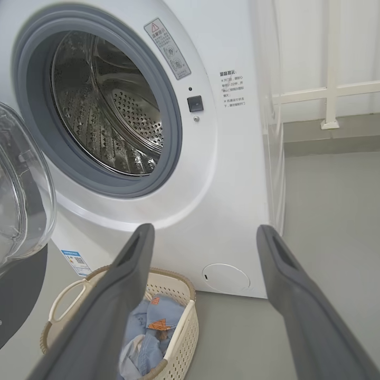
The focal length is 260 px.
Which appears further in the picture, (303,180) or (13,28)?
(303,180)

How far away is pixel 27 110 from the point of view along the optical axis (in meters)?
0.476

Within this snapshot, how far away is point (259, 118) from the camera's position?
34.3 cm

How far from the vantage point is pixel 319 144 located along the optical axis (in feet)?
3.308

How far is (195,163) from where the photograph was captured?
0.432 meters

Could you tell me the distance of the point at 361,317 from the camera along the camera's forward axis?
48.3 centimetres

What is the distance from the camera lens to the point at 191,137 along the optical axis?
0.408 m

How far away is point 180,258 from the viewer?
1.828ft

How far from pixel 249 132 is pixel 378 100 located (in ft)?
3.321

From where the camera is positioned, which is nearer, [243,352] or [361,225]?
[243,352]

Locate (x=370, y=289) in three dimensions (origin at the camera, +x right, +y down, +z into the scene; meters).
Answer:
(0.378, 0.209, 0.527)

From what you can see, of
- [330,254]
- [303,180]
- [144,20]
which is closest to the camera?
[144,20]

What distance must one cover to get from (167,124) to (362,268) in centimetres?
53.9

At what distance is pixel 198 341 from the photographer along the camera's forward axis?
52.5 cm

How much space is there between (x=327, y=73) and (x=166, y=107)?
2.833ft

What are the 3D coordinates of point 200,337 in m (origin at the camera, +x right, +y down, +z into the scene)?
(0.021, 0.306, 0.532)

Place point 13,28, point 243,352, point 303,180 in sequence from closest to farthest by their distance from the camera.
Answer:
point 13,28 < point 243,352 < point 303,180

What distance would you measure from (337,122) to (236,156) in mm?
889

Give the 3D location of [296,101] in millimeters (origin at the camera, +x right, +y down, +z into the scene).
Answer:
(427, -358, 1031)

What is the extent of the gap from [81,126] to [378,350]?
2.454ft

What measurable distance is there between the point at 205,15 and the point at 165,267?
19.30 inches

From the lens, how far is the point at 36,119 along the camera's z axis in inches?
19.24

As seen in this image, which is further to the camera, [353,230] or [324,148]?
[324,148]
